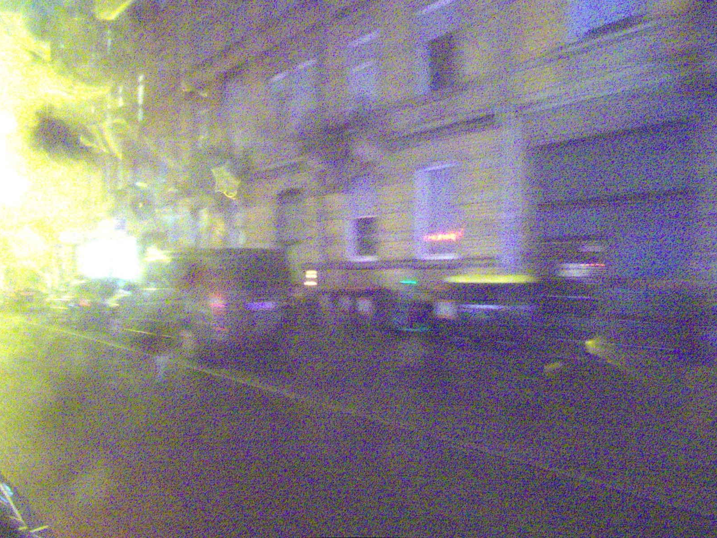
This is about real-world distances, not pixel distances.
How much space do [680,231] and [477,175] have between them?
3.65 m

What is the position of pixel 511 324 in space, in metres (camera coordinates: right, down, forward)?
(2.51, 0.88, 7.32)

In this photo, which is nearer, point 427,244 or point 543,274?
point 543,274

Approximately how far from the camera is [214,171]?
540 inches

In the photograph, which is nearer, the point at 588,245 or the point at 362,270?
the point at 588,245

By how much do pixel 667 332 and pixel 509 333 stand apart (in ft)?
8.42

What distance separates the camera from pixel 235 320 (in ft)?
24.0

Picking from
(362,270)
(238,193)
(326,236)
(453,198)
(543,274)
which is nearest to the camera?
(543,274)

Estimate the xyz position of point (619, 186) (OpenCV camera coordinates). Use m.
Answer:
(4.52, -1.38, 7.73)

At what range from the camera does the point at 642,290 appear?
7504mm

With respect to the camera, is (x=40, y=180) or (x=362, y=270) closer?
(x=362, y=270)

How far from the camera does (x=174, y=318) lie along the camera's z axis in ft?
26.5

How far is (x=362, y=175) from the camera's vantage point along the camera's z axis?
1152 centimetres

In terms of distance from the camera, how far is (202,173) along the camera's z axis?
14.5m

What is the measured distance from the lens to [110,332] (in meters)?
9.99

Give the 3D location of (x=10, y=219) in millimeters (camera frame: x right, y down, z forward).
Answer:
(-28212, -3930, 36129)

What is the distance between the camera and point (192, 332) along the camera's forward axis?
7.69 m

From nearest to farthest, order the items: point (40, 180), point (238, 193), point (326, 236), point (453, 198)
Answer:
point (453, 198) < point (326, 236) < point (238, 193) < point (40, 180)

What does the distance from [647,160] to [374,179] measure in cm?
583

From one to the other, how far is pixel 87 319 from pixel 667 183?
43.4 ft

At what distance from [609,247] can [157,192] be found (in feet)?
56.5

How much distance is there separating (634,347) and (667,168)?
2.91m

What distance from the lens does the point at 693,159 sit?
706cm
